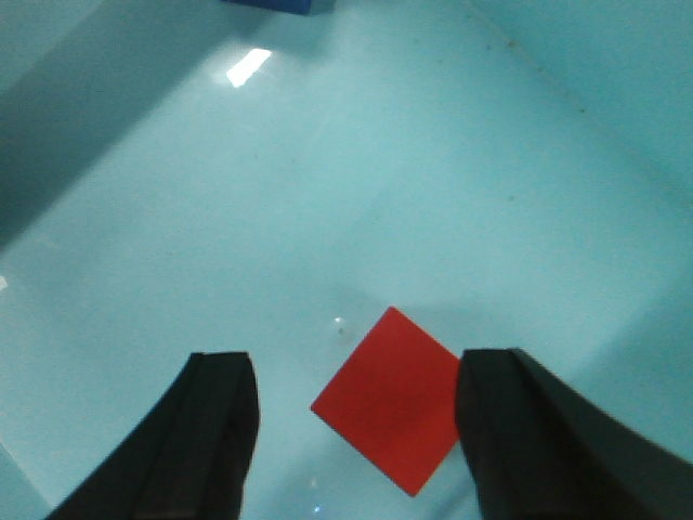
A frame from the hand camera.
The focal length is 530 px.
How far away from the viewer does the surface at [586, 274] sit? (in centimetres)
That's 18.0 centimetres.
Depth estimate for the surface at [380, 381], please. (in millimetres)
It's roughly 147 millimetres from the lens.
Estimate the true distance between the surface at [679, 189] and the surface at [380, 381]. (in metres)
Roughly 0.118 metres.
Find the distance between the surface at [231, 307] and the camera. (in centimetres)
Somewhere near 18.5 centimetres.
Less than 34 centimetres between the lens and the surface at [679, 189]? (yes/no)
Yes
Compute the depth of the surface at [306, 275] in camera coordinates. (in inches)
I'd say 7.3 inches.
